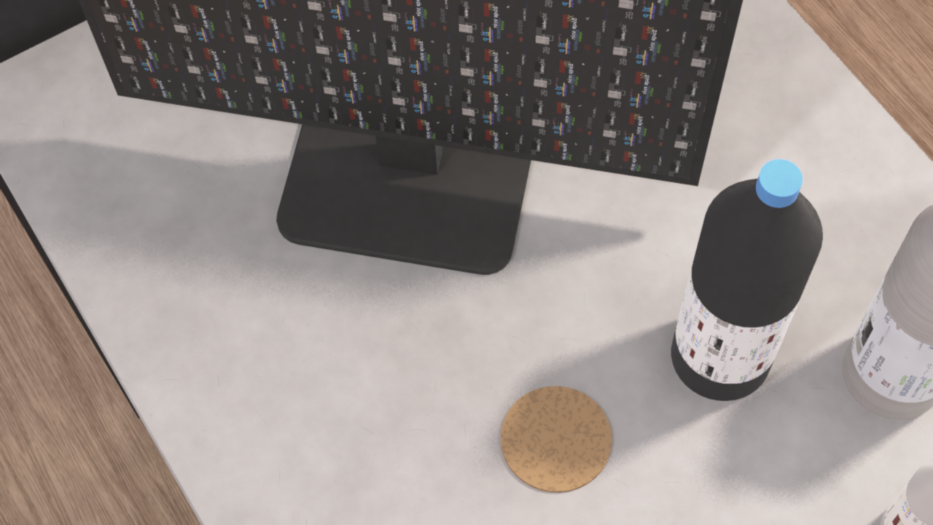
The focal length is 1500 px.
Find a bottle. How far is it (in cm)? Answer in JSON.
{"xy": [746, 283], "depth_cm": 109.6}
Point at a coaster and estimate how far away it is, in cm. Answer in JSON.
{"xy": [556, 439], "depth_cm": 128.2}
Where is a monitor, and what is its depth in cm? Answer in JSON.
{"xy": [431, 97], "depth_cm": 125.7}
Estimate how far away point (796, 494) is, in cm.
126.0
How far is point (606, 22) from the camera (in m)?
1.119
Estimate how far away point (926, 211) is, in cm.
110.7
